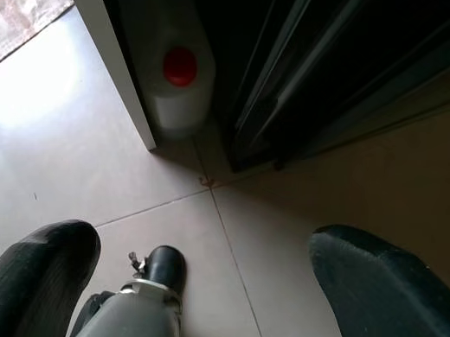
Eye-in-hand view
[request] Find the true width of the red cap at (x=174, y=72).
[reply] 4.2 centimetres, roughly.
